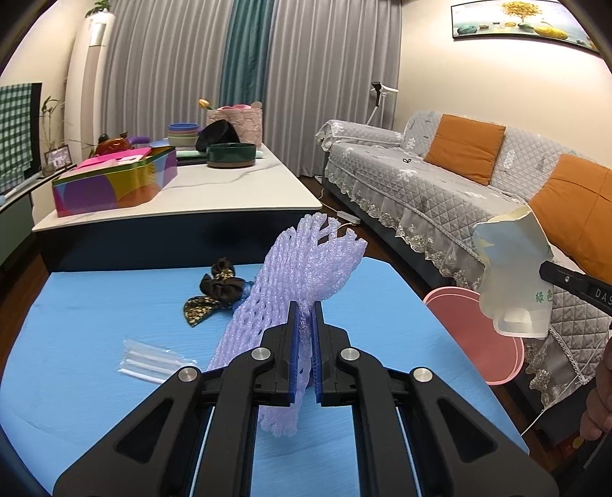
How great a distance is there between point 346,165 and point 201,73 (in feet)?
4.974

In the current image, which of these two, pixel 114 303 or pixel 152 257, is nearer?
pixel 114 303

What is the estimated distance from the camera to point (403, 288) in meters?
0.367

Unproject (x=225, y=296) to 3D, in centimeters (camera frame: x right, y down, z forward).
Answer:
(-9.8, 5.7, 27.0)

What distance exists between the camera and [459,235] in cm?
63.2

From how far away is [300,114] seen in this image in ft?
6.227

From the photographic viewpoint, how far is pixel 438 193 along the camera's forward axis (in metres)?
0.713

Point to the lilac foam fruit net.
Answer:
(306, 264)

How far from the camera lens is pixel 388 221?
39.60 inches

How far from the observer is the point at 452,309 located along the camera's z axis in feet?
1.437

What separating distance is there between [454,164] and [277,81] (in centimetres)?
159.3

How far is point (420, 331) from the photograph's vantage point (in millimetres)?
285

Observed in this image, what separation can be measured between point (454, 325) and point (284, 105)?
6.825 feet

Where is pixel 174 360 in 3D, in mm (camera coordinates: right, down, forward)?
(-145, 122, 208)

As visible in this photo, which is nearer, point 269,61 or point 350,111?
point 269,61

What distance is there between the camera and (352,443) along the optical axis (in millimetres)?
157

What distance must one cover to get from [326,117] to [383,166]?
1302 millimetres

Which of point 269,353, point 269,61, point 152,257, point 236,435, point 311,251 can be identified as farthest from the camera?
point 269,61
